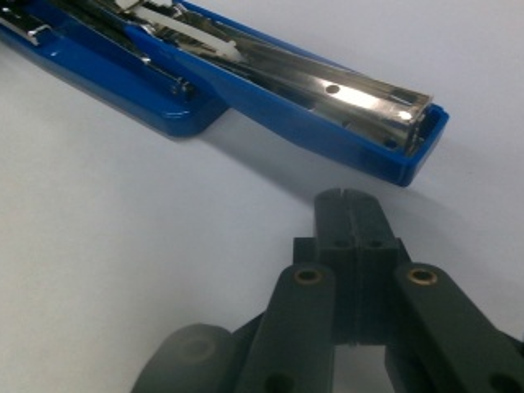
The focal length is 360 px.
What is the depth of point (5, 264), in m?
0.113
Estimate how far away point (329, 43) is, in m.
0.173
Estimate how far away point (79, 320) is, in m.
0.104
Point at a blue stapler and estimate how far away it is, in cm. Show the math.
Location: (177, 64)
Edge pixels: (188, 135), (232, 22)
Apparent size = √((232 - 188)² + (135 - 22)²) = 121 px
True size ≈ 4.4 cm
Depth = focal length · true size / apparent size = 360 · 4.4 / 121 = 13.1 cm
